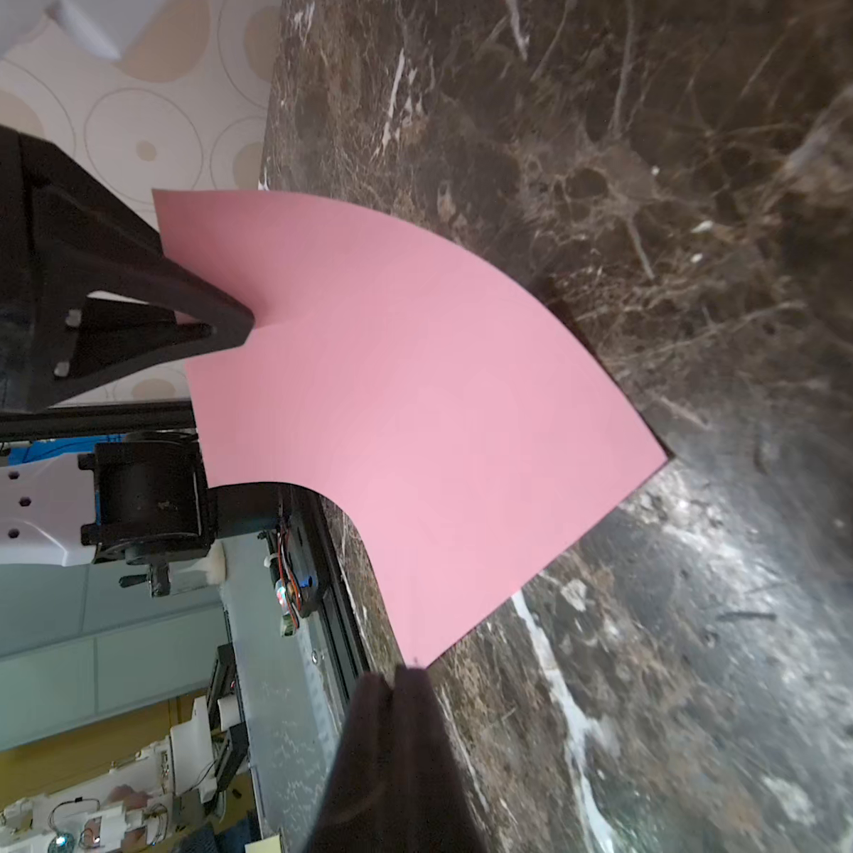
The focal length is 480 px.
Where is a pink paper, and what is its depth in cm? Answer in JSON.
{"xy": [406, 392], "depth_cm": 20.1}
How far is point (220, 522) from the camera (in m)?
0.367
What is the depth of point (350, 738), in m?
0.075
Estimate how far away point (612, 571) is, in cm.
14.0
